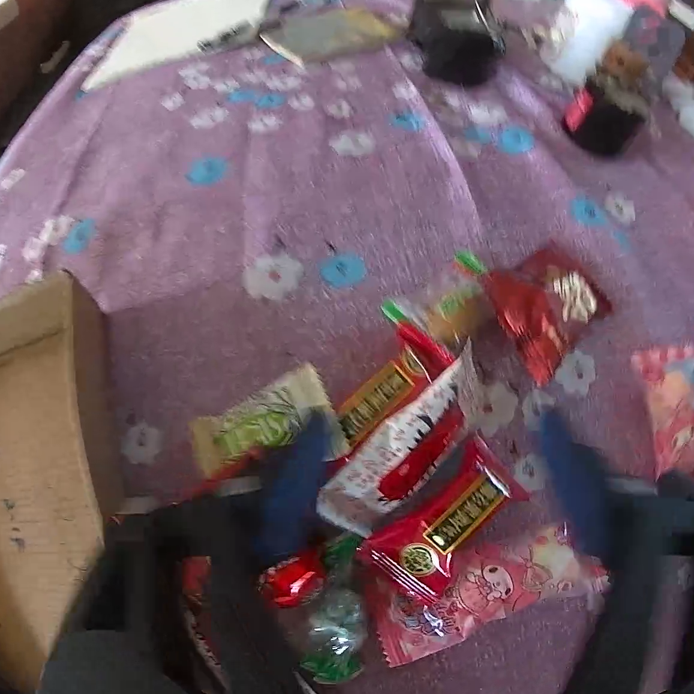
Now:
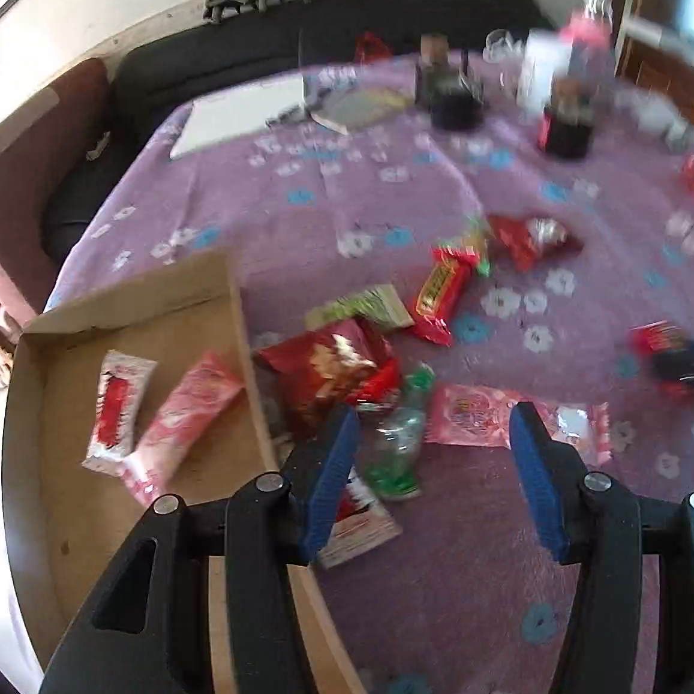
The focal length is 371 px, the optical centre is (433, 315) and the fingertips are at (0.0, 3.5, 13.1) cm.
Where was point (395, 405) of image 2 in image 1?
[320, 595]
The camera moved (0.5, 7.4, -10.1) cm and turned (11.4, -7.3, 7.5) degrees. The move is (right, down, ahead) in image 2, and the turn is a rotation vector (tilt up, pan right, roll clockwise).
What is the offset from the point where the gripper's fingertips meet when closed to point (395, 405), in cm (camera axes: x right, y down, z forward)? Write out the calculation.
In image 1: (320, 595)
Lens distortion: too large to triangulate
Estimated depth ≈ 18.1 cm
Right of the camera = (x - centre x) · depth / focal length = (395 - 433) · 18.1 / 371 = -1.9 cm
Down from the camera = (y - centre y) · depth / focal length = (405 - 315) · 18.1 / 371 = 4.4 cm
Offset = (right, down, depth) - fingertips = (-1.9, 4.4, 18.1) - (0.0, 3.5, 13.1) = (-1.9, 0.9, 5.0) cm
Between the fingers? no
